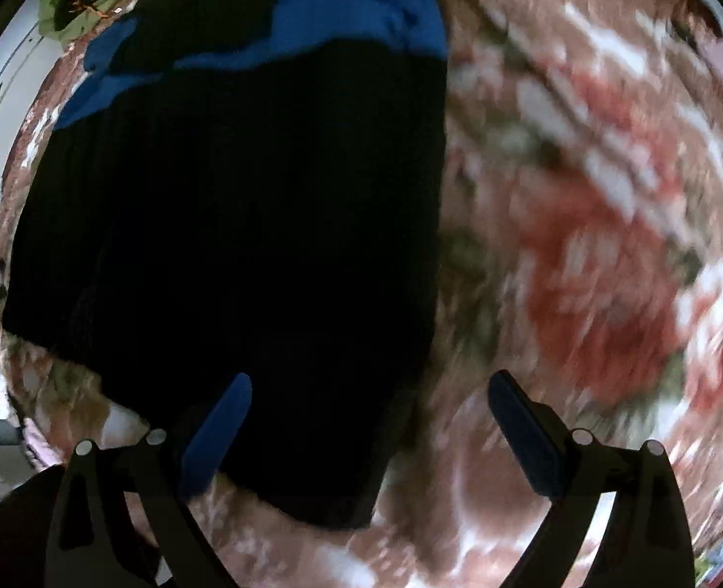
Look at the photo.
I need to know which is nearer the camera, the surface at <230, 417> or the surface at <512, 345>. the surface at <230, 417>
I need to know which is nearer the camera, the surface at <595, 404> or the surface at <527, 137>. the surface at <595, 404>
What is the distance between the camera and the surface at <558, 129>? 14.4 centimeters
